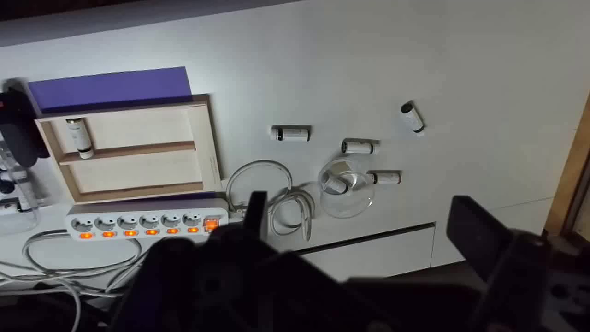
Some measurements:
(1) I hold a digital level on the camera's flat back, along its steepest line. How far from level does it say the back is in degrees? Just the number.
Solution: 31
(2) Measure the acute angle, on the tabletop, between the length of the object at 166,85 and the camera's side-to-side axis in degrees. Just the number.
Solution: 3
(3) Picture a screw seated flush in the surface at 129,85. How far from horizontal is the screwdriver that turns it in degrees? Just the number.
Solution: 90
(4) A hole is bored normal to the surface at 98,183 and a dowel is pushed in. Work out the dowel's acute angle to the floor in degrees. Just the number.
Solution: 90
